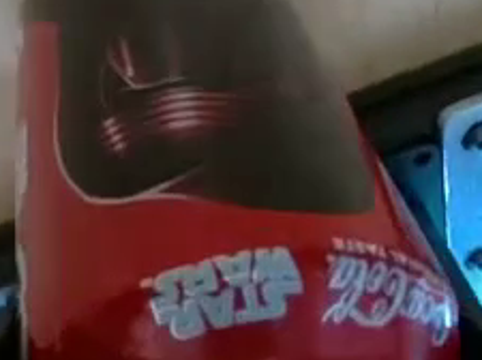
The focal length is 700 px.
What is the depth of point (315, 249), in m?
0.081
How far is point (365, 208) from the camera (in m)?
0.090
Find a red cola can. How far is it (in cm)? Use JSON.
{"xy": [243, 354], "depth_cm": 7.6}
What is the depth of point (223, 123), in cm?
9.6
